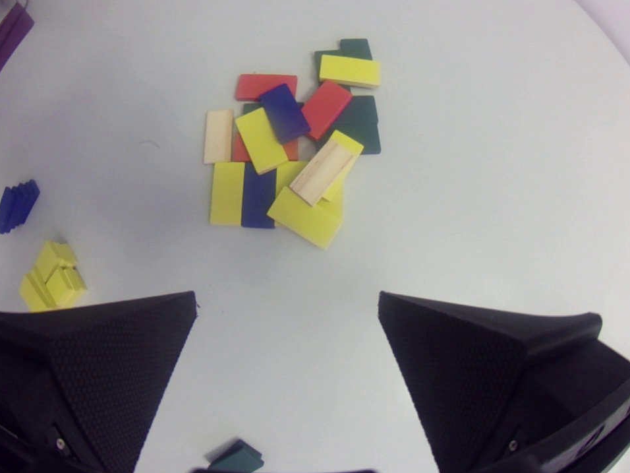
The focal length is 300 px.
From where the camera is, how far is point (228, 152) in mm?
190

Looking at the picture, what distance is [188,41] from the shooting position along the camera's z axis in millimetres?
201

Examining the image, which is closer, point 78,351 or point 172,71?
point 78,351

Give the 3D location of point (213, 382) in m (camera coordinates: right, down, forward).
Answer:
(-0.069, 0.103, 0.184)

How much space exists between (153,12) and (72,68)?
10.7 centimetres

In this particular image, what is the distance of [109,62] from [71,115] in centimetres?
6.3

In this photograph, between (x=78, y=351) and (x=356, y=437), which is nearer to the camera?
(x=78, y=351)

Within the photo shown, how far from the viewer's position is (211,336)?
186 mm

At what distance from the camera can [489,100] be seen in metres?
0.19

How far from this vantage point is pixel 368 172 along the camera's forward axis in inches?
7.54

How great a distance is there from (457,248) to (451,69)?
140mm

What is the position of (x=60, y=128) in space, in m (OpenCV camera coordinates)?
(-0.244, -0.102, 0.199)

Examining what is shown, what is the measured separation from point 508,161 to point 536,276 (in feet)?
0.29

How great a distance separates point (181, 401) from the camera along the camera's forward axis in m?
0.18

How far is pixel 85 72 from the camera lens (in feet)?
0.66

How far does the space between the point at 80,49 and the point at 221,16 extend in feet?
0.58

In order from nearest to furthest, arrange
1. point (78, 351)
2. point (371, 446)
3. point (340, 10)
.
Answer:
point (78, 351) → point (371, 446) → point (340, 10)

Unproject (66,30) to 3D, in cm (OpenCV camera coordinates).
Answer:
(-30.5, -25.7, 20.9)

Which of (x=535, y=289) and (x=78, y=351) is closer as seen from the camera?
(x=78, y=351)

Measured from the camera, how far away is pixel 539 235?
0.19 m

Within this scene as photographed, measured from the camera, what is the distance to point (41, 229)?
192 millimetres

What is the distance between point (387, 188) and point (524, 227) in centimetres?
11.5

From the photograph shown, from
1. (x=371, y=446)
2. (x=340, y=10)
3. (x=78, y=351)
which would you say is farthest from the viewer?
(x=340, y=10)
